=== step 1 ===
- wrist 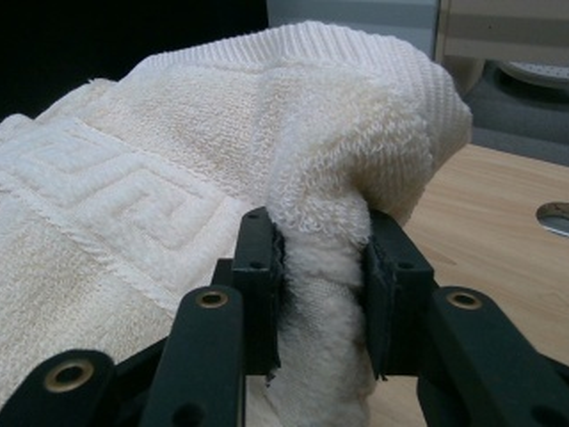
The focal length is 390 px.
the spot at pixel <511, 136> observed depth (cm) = 142.0
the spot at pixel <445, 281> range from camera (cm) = 32.2
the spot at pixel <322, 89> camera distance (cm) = 9.6
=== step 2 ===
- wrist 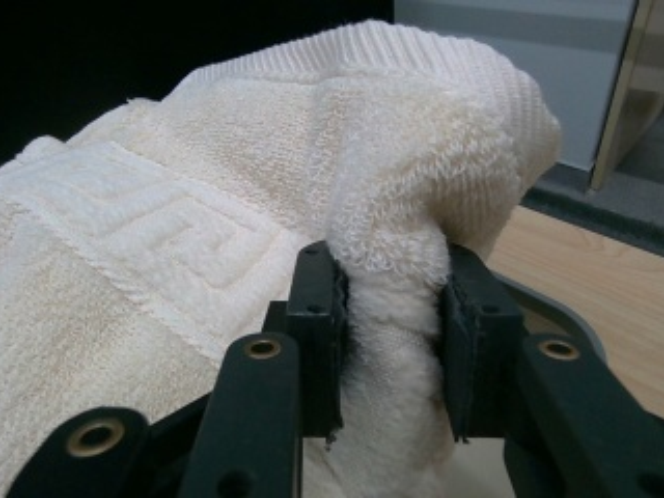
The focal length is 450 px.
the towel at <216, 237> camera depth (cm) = 10.9
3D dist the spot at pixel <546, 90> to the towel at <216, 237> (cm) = 134.0
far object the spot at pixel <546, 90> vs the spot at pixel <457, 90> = spot at pixel <546, 90>
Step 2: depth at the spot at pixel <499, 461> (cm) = 25.5
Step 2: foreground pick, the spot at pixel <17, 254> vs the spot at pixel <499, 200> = spot at pixel <499, 200>
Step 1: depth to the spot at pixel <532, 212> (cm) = 36.8
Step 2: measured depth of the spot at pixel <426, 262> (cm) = 8.6
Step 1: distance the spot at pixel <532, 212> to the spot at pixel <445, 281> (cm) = 12.6
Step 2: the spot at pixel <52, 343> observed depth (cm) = 10.3
